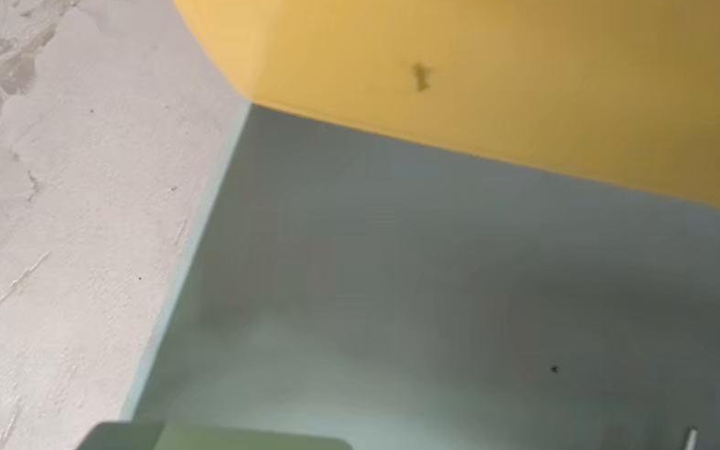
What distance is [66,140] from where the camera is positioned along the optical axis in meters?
0.25

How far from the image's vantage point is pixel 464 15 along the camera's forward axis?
87 mm

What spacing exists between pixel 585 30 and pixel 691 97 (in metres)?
0.02

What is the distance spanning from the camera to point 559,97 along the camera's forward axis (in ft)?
0.34

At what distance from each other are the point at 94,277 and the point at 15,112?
0.09 metres

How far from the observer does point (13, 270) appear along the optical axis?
0.24 m

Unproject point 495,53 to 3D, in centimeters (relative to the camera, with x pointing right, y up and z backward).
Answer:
(1.8, 2.3, -9.4)

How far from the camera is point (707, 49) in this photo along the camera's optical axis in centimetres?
8.4

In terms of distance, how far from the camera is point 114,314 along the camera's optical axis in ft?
0.77

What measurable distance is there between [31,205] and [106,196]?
0.04 metres

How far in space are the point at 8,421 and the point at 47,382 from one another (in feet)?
0.07

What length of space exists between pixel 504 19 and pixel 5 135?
250 mm

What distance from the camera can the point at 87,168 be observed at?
0.821 ft

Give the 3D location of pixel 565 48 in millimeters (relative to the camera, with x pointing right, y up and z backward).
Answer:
(25, 22, -89)

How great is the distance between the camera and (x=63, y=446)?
0.23 metres

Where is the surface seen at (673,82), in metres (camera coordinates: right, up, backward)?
(0.039, 0.017, -0.092)

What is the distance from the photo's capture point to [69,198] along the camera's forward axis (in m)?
0.25

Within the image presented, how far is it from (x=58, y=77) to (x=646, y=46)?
9.85 inches
